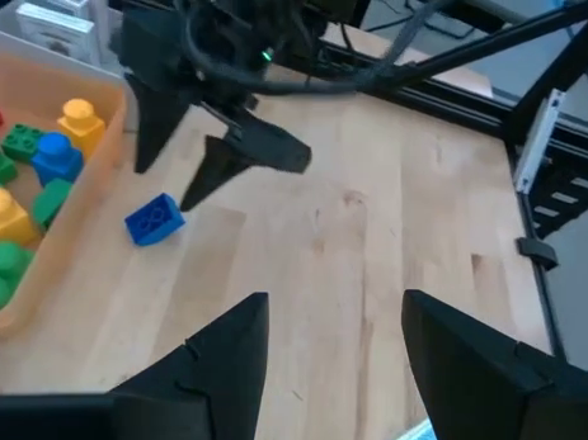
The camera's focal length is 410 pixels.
If this picture were projected onto a translucent screen, which side would the orange bin at column 28, row 89 be on for someone watching from behind it: right or left?
Right.
Is the blue brick at column 155, row 221 neither right of the centre nor in the exact middle of the photo?
Yes.
